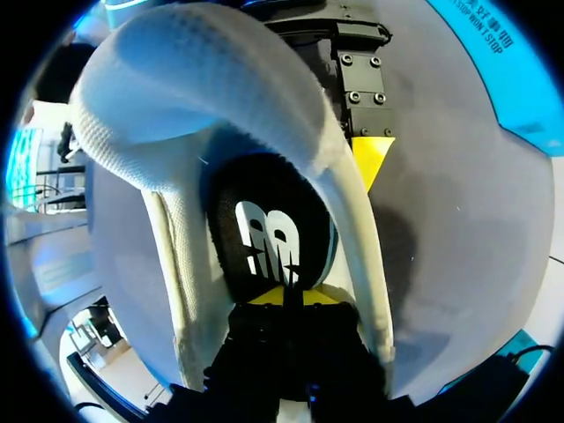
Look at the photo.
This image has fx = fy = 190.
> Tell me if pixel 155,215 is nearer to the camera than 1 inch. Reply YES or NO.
NO
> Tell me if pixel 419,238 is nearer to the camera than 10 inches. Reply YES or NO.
YES
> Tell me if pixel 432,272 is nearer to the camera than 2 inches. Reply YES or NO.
NO
